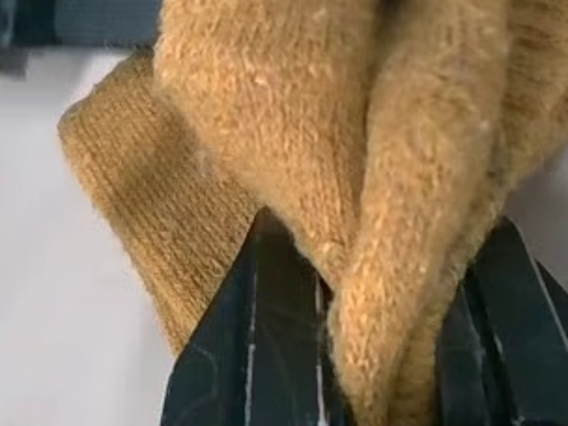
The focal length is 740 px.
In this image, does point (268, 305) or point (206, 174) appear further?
point (206, 174)

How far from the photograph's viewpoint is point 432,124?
6.2cm

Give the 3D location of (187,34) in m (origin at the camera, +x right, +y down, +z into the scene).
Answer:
(-0.009, -0.017, 0.068)

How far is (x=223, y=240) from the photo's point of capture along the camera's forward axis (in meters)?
0.100

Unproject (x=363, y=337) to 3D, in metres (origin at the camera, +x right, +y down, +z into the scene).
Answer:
(0.007, 0.010, 0.062)

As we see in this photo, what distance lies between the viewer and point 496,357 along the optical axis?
6.3 centimetres

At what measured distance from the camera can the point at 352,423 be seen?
0.062m

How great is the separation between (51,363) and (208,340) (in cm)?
9.0

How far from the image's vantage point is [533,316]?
6.6cm

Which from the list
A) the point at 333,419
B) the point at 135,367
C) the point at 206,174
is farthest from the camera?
the point at 135,367

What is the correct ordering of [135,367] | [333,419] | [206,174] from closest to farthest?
[333,419], [206,174], [135,367]

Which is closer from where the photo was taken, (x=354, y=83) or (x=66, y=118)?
(x=354, y=83)

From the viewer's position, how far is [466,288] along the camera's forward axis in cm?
6.9

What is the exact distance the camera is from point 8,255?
0.159m

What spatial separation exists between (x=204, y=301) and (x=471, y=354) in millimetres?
43

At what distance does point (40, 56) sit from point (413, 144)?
12.8 cm

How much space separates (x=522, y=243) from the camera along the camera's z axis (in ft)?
0.238

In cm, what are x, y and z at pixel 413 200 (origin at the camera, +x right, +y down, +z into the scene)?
(1.1, -0.1, 6.2)

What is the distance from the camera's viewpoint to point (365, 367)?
0.062m

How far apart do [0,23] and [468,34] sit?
4.24 inches

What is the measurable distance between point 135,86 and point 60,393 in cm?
6.4

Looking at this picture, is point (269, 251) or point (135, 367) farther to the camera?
point (135, 367)
